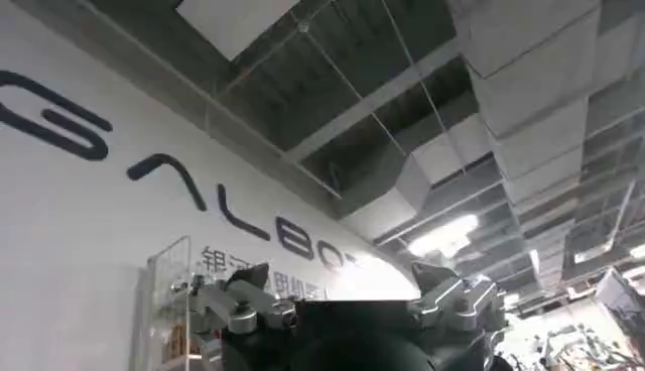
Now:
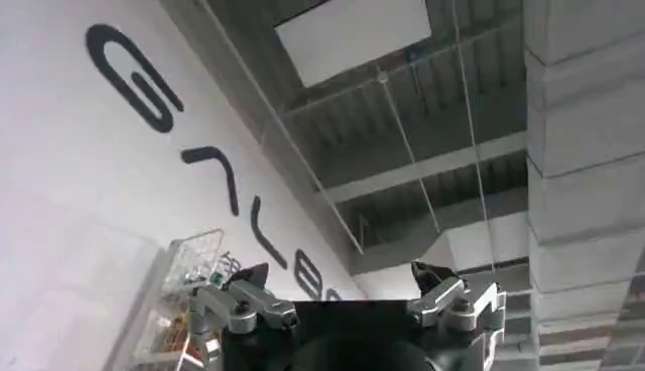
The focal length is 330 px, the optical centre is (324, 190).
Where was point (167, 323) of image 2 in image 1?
[169, 332]
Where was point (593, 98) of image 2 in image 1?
out of view
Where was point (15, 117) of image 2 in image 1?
out of view
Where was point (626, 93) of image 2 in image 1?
out of view
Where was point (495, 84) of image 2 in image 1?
out of view
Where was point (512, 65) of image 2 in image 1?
out of view
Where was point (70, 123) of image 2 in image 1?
out of view
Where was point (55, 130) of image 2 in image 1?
out of view
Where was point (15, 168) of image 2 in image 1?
out of view
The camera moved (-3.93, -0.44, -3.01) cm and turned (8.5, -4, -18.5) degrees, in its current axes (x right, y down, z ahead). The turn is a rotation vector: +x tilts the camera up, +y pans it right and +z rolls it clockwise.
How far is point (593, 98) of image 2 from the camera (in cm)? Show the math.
In image 1: out of view, so can't triangulate
Depth by eye ~ 105.7 cm
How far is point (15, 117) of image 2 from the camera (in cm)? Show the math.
In image 1: out of view, so can't triangulate
Depth by eye ~ 54.0 cm
